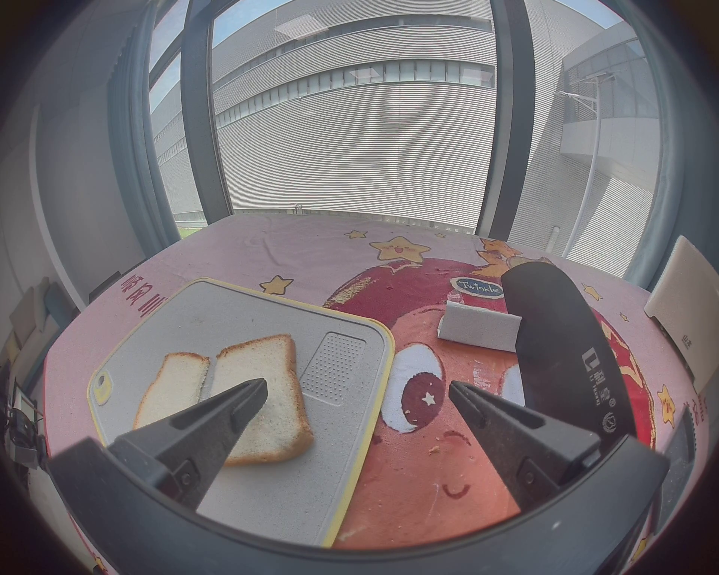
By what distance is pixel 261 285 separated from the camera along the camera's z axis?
7.87 inches

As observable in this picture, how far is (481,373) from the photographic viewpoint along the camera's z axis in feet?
0.377

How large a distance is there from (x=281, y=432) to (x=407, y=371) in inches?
3.30

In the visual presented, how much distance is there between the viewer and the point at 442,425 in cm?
9.1

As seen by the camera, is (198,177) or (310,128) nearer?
(310,128)

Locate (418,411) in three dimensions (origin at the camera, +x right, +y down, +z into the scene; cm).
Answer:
(3.5, 7.2, 9.9)

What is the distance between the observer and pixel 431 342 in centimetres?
14.0

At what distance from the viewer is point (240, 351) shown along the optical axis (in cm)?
11.5

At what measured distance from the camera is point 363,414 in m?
0.097

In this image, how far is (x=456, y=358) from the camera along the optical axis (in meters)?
0.127

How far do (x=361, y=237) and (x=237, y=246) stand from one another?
0.677 ft

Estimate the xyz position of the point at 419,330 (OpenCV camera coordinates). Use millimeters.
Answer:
(48, 34, 150)

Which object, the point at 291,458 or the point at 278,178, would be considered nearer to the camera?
the point at 291,458

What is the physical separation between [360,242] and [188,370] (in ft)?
0.819

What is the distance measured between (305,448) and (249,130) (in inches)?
47.44

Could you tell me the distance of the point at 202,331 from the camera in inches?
5.52

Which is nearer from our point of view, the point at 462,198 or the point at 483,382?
the point at 483,382
